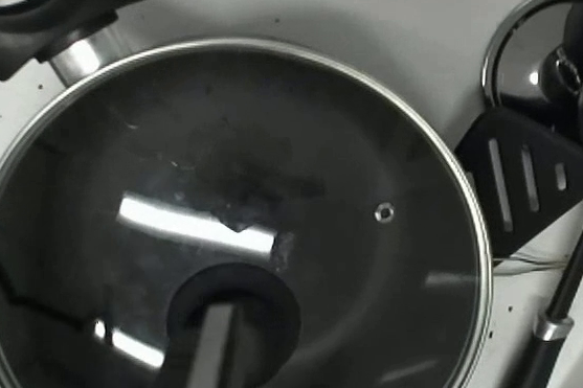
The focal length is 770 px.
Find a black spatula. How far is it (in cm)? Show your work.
Location: (534, 170)
Edge pixels: (478, 118), (556, 219)
Size in the image = sqrt((556 - 478)**2 + (219 - 118)**2) = 128 px
Actual size ~ 7.0 cm
Depth = focal length * actual size / size in the image = 770 * 7.0 / 128 = 42.1 cm
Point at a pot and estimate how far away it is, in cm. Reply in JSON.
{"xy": [222, 168], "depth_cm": 40.7}
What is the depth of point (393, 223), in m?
0.409
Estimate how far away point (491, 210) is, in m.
0.439
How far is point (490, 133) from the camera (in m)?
0.422
